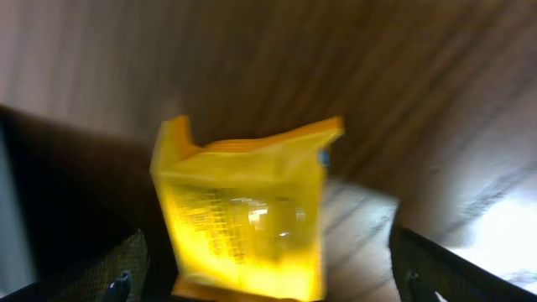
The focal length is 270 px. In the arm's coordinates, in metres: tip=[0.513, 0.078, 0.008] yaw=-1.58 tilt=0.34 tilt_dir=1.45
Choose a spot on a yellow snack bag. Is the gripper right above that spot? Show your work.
Yellow snack bag: at (239, 185)
Going straight down, the gripper lands at: (265, 249)
Error right in the picture ≈ -0.005 m
Error up in the picture ≈ 0.029 m
Picture right, in the arm's axes = (cos(yaw), sin(yaw)) = (cos(-1.58), sin(-1.58)) = (-0.009, -1.000)
Picture up, in the arm's axes = (-sin(yaw), cos(yaw)) = (1.000, -0.009)
Move = error right * picture right + error up * picture up = -0.005 * (-0.009, -1.000) + 0.029 * (1.000, -0.009) = (0.029, 0.005) m
New position = tip + move = (0.513, 0.078) + (0.029, 0.005) = (0.542, 0.083) m
Length of the move = sqrt(0.029^2 + 0.005^2) = 0.029 m
Lined up (within 0.02 m)? 0.029 >= 0.02, so no
